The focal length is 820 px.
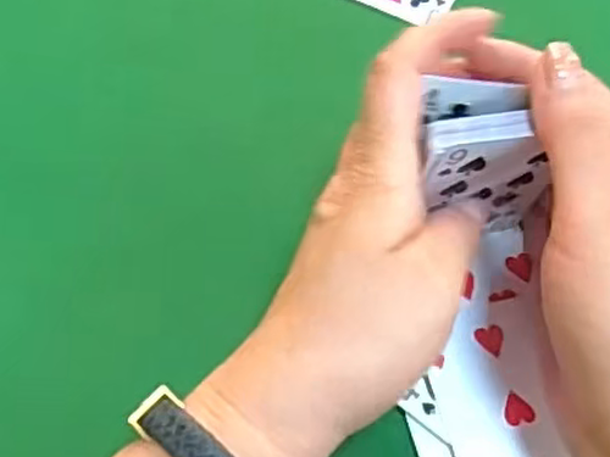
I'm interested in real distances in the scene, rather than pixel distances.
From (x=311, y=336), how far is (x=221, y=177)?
0.166 meters

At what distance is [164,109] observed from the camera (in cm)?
39.7

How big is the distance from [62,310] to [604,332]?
230 mm

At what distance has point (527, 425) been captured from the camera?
0.303 m

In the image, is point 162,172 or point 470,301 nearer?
point 470,301

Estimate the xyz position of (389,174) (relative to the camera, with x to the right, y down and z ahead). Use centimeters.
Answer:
(2.7, -1.7, 26.0)

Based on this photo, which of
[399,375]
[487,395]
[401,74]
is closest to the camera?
[399,375]

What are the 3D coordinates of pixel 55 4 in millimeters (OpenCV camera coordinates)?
(-121, -109, 405)

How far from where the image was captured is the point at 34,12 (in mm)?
403

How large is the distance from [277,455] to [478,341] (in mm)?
116

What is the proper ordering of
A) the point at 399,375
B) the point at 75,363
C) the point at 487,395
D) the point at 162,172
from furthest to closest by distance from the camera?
the point at 162,172
the point at 75,363
the point at 487,395
the point at 399,375

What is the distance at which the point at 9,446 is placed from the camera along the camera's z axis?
1.077 feet

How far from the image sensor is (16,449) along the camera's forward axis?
12.93 inches

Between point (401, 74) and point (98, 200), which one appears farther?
point (98, 200)

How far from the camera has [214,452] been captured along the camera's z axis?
0.233m

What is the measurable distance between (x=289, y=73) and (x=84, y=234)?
0.410 ft

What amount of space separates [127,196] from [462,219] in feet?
0.564

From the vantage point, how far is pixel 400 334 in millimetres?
242

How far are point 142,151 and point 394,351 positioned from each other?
0.195 metres

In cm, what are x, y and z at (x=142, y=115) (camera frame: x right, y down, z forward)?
(-7.7, -5.4, 39.4)

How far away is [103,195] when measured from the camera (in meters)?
0.383

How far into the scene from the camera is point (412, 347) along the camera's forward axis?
9.59 inches
